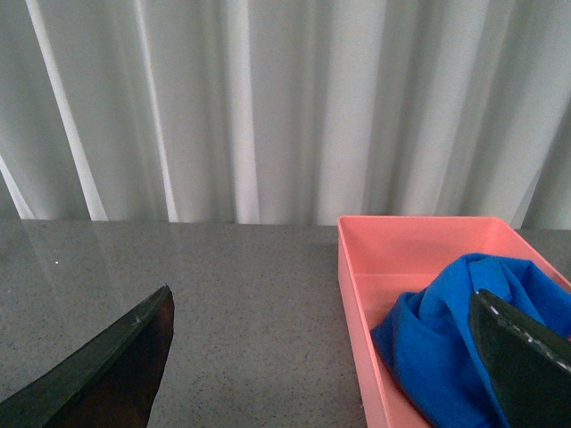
To line the gripper up with the bright blue towel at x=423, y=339, it should move 0.138 m to the right and 0.232 m down.
The fingertips would draw level with the bright blue towel after a forward move of 0.187 m.
